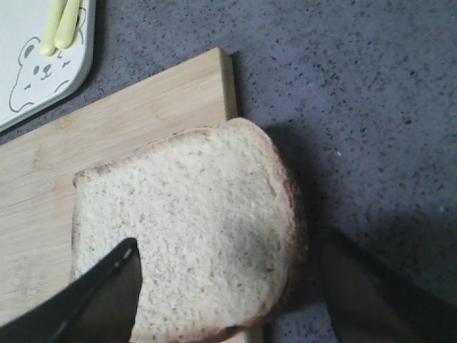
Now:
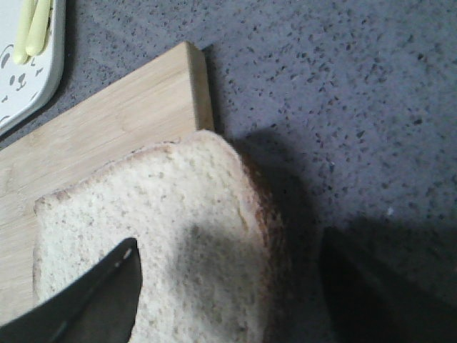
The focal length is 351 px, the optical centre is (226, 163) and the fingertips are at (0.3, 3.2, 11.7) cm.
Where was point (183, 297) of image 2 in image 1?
[218, 248]
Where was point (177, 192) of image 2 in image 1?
[214, 166]
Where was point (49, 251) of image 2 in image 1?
[89, 216]
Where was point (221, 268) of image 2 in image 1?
[252, 225]
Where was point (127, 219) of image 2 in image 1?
[168, 188]
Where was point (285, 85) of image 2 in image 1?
[302, 88]
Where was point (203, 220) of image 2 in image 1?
[237, 188]
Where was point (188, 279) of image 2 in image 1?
[224, 234]
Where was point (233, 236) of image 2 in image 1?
[263, 200]
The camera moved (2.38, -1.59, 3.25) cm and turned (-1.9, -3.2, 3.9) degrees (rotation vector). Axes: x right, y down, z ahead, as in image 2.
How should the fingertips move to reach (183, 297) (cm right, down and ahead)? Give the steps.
In image 1: (218, 248)
Lens distortion: small
Corrected for the turn = (218, 248) rotated by (1.9, 3.2, -3.9) degrees = (243, 236)
Disparity in y = 236 - 297 = -61 px
Pixels from centre = 236 - 163 = 73 px
Depth = (focal length · move down - pixels from centre · move ahead) / disparity = (351 · (-1.59) - 73 · 3.25) / (-61) = (-558.09 - 237.25) / (-61) = -795.34 / (-61) = 13.0 cm
Right of the camera = (x - centre x) · depth / focal length = (183 - 226) · 13.0 / 351 = -1.6 cm
Down from the camera = (y - centre y) · depth / focal length = (297 - 163) · 13.0 / 351 = 5.0 cm
Offset = (right, down, depth) - fingertips = (-1.6, 5.0, 13.0) - (0.3, 3.2, 11.7) = (-1.9, 1.8, 1.3) cm
Would closing now pinch that exact spot? no
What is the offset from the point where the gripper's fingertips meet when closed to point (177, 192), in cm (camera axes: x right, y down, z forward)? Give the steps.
In image 1: (214, 166)
Lens distortion: small
Corrected for the turn = (214, 166) rotated by (1.9, 3.2, -3.9) degrees = (233, 155)
Disparity in x = 233 - 177 = 56 px
Pixels from centre = 233 - 226 = 7 px
Depth = (focal length · move right - pixels from centre · move ahead) / disparity = (351 · 2.38 - 7 · 3.25) / 56 = (835.38 - 22.75) / 56 = 812.63 / 56 = 14.5 cm
Right of the camera = (x - centre x) · depth / focal length = (177 - 226) · 14.5 / 351 = -2.0 cm
Down from the camera = (y - centre y) · depth / focal length = (192 - 163) · 14.5 / 351 = 1.2 cm
Offset = (right, down, depth) - fingertips = (-2.0, 1.2, 14.5) - (0.3, 3.2, 11.7) = (-2.3, -2.0, 2.8) cm
Would closing now pinch that exact spot? no
